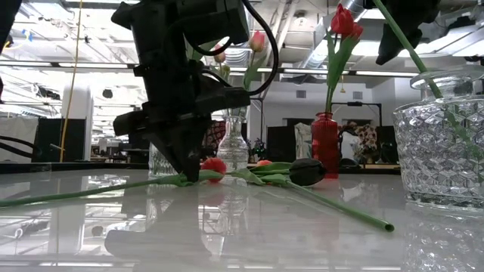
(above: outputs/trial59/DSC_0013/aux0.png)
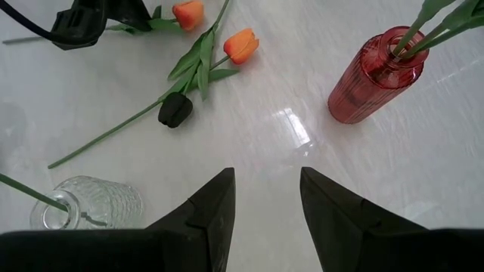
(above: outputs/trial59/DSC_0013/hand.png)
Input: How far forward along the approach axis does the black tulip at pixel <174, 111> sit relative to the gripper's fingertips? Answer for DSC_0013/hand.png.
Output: 7.4 in.
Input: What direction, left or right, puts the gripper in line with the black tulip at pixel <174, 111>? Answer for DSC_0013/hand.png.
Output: Left.
